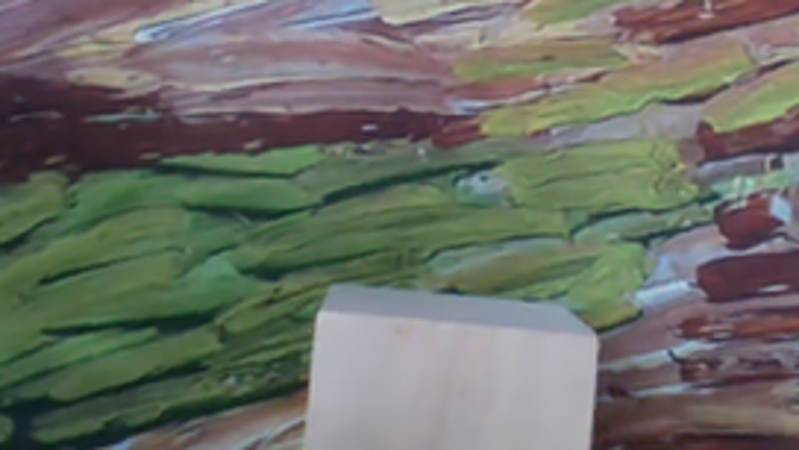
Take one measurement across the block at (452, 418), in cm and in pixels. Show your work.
Real size ~ 5.9 cm
Endpoints: (308, 405), (589, 431)
Size in pixels = sqrt((589 - 308)**2 + (431 - 405)**2) = 282 px
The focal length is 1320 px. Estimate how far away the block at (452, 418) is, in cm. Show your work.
Depth = focal length * real size / size in pixels = 1320 * 5.9 / 282 = 27.6 cm
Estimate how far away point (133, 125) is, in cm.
33.0
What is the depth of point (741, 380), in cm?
33.2
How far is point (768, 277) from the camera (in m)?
0.33
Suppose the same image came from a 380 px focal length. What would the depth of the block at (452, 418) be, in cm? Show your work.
Depth = focal length * real size / size in pixels = 380 * 5.9 / 282 = 8.0 cm
